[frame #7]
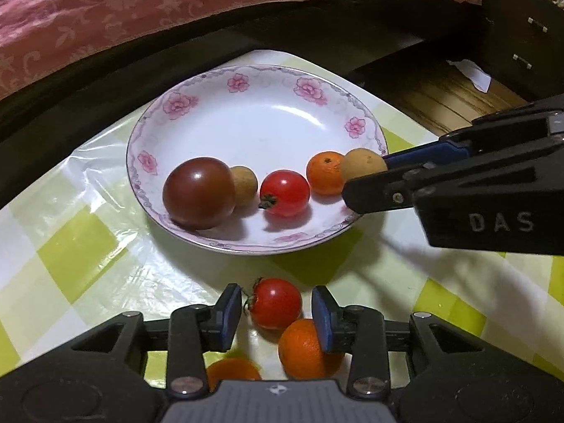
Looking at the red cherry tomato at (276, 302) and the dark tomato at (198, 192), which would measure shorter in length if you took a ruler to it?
red cherry tomato
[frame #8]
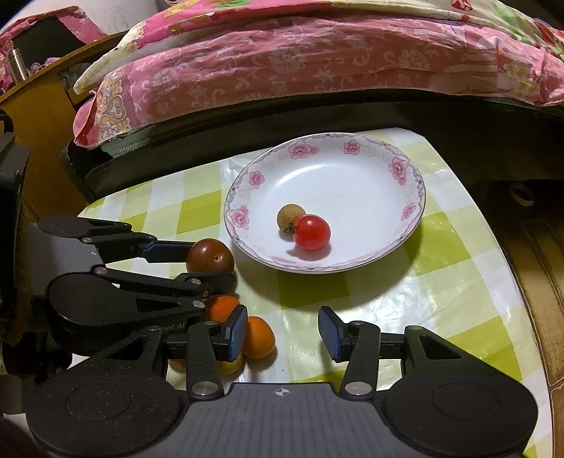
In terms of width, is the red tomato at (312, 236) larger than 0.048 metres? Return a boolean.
False
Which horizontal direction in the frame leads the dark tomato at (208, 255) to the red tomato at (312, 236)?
right
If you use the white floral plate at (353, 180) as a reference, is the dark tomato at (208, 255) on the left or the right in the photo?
left
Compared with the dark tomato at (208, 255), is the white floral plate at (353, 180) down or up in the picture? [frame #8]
up
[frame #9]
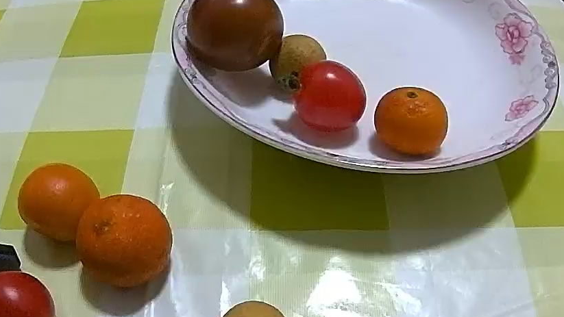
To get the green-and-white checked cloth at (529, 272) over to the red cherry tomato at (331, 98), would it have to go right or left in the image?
left
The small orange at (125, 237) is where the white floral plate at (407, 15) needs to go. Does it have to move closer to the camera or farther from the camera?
closer
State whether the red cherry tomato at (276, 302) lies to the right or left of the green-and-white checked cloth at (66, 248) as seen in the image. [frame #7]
right
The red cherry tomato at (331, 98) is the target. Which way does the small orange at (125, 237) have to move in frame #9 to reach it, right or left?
right
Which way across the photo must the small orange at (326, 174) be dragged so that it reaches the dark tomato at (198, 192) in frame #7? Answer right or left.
left
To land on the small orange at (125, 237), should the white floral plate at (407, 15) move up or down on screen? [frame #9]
down
